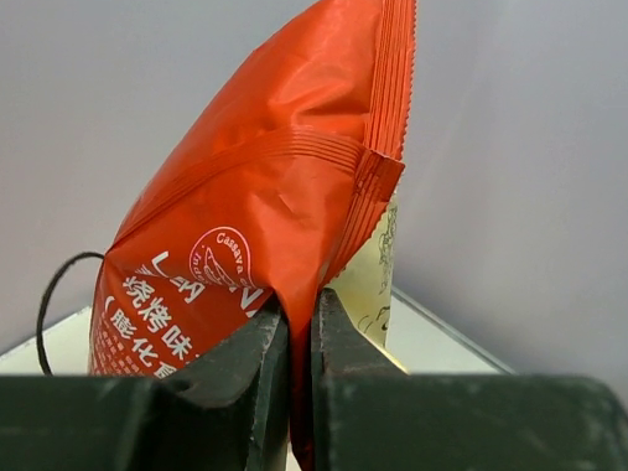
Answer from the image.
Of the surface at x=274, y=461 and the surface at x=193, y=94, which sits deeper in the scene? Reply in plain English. It's the surface at x=193, y=94.
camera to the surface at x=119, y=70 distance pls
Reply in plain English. I'd say 501 mm.
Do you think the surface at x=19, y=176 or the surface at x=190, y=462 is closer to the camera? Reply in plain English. The surface at x=190, y=462 is nearer the lens.
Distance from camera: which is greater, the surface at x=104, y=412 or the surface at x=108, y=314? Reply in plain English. Looks like the surface at x=108, y=314.
